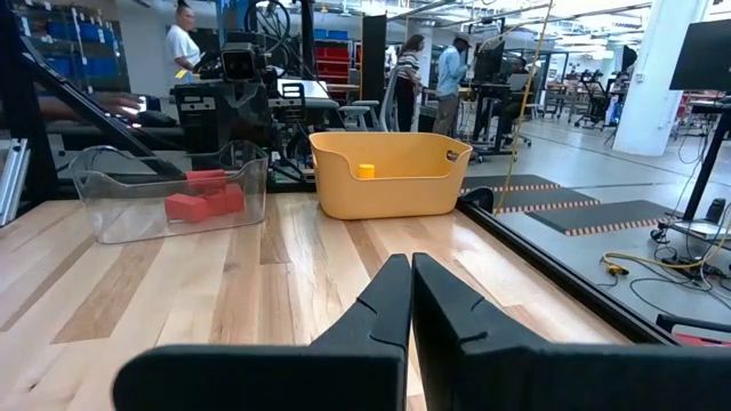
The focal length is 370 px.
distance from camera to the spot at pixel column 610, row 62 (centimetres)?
542.3 centimetres
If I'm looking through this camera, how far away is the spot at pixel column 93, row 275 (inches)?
16.9 inches
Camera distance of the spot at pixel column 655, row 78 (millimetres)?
4844 millimetres
